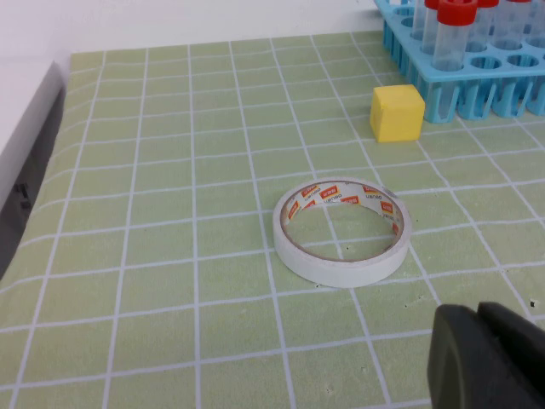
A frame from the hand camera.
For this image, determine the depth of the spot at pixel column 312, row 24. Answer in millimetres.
655 millimetres.
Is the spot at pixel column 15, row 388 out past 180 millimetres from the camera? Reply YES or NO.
YES.
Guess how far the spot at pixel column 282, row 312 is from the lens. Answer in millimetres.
322 millimetres.
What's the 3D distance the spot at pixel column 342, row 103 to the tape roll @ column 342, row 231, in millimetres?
196 millimetres.
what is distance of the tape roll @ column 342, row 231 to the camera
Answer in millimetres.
376 millimetres.
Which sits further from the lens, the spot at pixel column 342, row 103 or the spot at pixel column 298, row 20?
The spot at pixel column 298, row 20.
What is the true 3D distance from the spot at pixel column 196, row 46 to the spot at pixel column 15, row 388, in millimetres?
477 millimetres.
